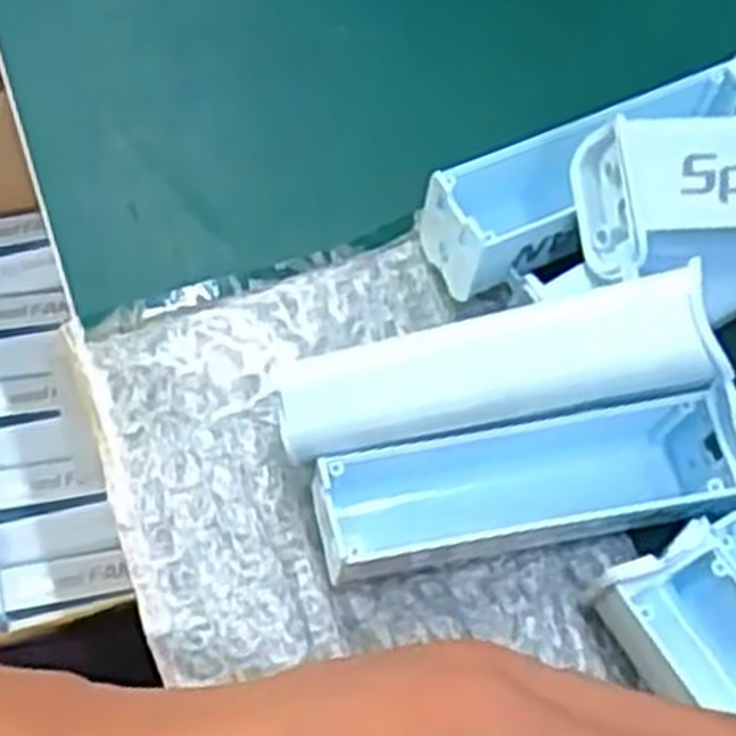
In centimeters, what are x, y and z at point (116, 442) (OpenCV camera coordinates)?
(-6.7, 2.0, 30.3)

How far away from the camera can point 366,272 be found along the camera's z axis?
0.325 metres

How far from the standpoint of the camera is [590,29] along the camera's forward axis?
53.9cm

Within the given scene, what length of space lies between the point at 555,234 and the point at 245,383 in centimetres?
9.1

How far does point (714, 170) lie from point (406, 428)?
0.314 ft

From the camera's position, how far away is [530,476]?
30.4 centimetres

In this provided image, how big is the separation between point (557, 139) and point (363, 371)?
0.300 ft

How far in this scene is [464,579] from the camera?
0.959 feet

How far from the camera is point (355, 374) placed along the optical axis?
27.3 centimetres

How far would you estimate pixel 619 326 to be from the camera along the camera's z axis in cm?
26.4

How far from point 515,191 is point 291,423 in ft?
0.332

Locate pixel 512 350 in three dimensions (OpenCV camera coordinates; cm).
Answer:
(3.2, -0.4, 26.8)

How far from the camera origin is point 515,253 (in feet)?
1.011

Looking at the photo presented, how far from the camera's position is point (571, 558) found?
0.972ft

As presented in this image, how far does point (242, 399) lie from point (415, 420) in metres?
0.058

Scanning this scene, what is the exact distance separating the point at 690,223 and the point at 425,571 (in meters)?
0.105

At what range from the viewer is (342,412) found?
272 mm

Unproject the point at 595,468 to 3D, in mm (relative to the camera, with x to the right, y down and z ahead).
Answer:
(58, 26, 307)
